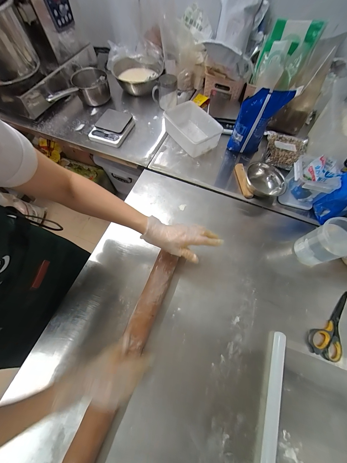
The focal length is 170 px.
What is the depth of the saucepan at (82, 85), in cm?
76.6
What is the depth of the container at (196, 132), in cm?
71.6
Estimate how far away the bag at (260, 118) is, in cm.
60.7
